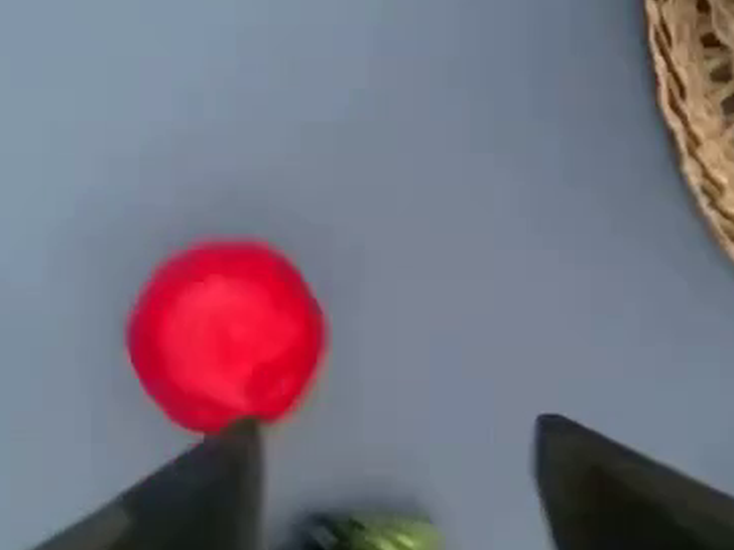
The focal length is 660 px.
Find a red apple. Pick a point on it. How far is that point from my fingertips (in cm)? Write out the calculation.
Where the fingertips would meet: pixel (398, 442), depth: about 11.0 cm
Red apple: pixel (226, 337), depth: about 19.7 cm
Forward = object depth - fingertip depth = 19.7 - 11.0 = 8.7 cm
Right of the fingertips: about -4.3 cm
Down from the fingertips: about -1.6 cm
Total distance = sqrt(forward^2 + right^2 + down^2) = sqrt(8.7^2 + (-4.3)^2 + (-1.6)^2) = 9.8 cm
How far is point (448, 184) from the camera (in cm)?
26.9
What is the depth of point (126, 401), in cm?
24.4
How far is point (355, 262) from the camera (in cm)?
26.2
